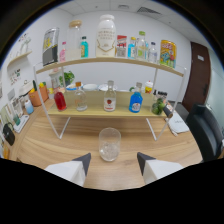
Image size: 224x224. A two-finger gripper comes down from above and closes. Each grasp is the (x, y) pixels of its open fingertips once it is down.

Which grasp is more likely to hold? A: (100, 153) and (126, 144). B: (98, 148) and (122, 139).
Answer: B

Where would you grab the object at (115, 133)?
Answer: [[96, 140], [123, 141]]

